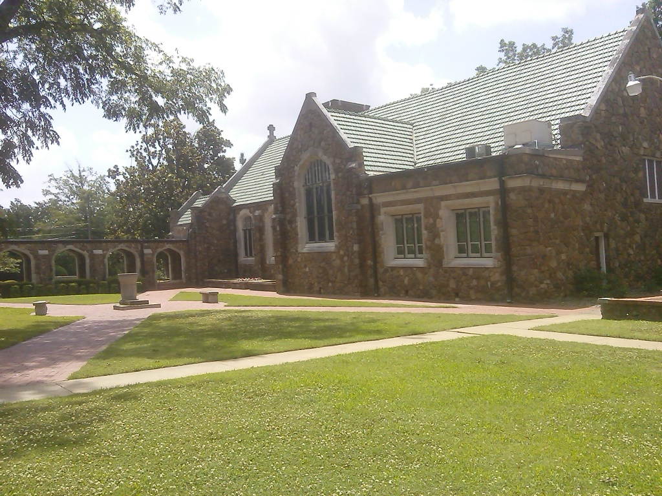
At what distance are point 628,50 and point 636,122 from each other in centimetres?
241

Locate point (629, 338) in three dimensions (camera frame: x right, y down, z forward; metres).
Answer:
(5.05, 1.52, 10.86)

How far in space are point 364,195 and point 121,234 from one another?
122 ft

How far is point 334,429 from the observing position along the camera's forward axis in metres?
5.91

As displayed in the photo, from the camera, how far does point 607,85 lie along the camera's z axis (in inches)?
810

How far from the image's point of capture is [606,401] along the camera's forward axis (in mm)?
6531

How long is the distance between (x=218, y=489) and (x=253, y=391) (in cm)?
307

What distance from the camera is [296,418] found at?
6.36 m

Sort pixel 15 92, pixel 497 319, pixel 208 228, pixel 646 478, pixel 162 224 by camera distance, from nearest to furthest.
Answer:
pixel 646 478
pixel 497 319
pixel 15 92
pixel 208 228
pixel 162 224

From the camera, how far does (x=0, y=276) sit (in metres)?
41.3

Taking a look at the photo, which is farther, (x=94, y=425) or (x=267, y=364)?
(x=267, y=364)

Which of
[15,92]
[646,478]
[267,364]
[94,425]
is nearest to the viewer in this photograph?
[646,478]

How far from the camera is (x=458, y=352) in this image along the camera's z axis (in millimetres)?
9906

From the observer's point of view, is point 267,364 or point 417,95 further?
point 417,95

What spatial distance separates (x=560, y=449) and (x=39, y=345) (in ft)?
37.2

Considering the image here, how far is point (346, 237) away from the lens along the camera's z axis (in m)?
24.4

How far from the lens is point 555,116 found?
2083 centimetres

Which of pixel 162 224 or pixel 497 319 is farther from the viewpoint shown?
pixel 162 224

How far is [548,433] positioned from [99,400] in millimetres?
4999

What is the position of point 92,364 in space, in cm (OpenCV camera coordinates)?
(-387, 189, 1040)

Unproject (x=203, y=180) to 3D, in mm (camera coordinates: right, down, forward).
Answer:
(-11147, -5898, 56094)

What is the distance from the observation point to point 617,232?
69.4ft

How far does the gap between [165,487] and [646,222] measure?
2167 cm
